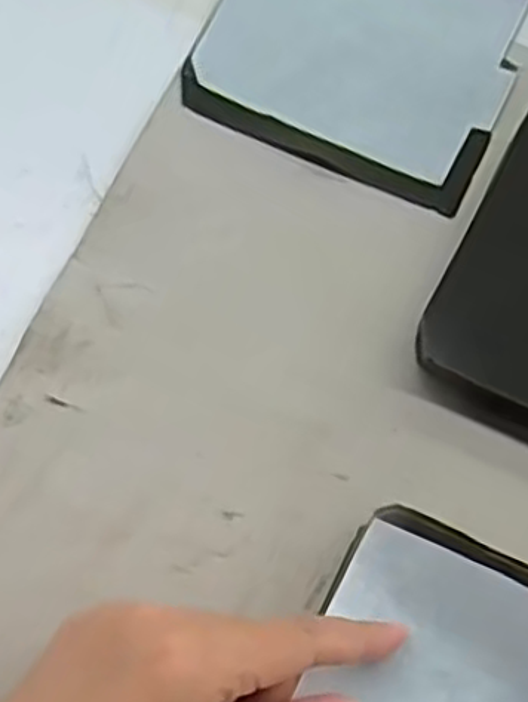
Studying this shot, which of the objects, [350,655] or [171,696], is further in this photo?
[350,655]

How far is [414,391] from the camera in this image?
37.0 cm

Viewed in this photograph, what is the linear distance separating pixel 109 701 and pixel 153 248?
0.206 metres

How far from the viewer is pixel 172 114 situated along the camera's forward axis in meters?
0.418

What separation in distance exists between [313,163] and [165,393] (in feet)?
0.407

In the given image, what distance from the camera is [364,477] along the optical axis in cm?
35.6

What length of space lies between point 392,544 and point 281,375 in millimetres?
87

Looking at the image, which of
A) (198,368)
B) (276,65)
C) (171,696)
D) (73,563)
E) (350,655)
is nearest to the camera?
(171,696)

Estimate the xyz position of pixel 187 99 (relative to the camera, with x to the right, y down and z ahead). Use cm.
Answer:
(-3.4, -10.7, 42.1)

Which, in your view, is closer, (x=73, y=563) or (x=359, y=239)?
(x=73, y=563)

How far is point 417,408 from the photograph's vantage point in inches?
14.45

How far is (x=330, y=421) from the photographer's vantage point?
36.4 cm

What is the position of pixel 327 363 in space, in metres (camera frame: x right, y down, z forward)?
(0.025, 0.007, 0.372)

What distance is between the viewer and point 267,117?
419 mm

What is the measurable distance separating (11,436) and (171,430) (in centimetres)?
6.4

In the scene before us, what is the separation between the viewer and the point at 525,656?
289 millimetres

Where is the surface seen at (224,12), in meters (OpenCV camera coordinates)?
(-0.019, -0.148, 0.438)

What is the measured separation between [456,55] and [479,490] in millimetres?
198

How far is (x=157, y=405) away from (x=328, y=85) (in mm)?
164

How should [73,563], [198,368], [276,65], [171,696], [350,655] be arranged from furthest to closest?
[276,65] > [198,368] > [73,563] > [350,655] > [171,696]

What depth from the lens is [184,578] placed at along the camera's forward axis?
1.115ft

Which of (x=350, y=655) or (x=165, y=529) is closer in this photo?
(x=350, y=655)

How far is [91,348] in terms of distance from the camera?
0.376 m
